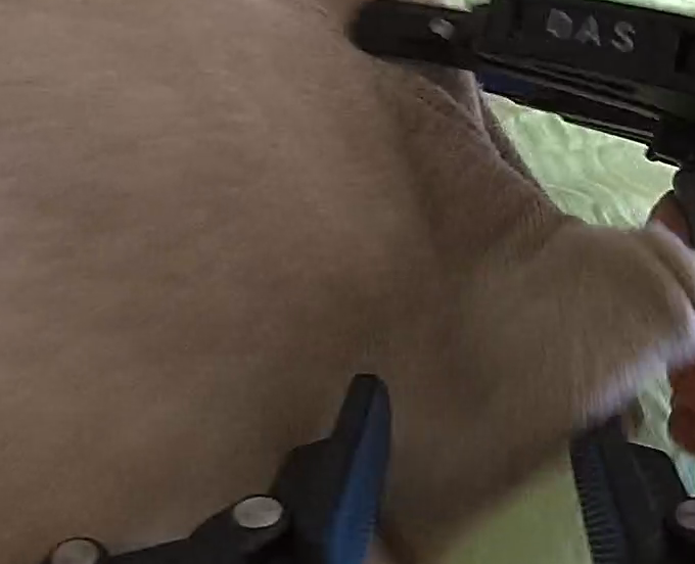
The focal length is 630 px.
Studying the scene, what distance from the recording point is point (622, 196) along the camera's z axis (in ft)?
0.91

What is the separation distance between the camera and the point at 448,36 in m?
0.15

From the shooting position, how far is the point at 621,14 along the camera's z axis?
11.0 cm

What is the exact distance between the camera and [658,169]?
30.6 cm

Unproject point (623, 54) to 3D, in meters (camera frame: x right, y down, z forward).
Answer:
(0.054, -0.045, 0.110)

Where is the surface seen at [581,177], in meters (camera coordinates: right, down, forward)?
(0.107, -0.048, 0.274)

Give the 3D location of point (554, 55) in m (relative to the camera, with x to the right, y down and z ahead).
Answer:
(0.041, -0.046, 0.118)

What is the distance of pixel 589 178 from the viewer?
27.6 centimetres

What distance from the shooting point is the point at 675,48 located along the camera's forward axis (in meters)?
0.10

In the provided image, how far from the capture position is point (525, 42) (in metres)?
0.12

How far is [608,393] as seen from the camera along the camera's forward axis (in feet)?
0.34

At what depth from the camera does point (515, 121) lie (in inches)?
10.87
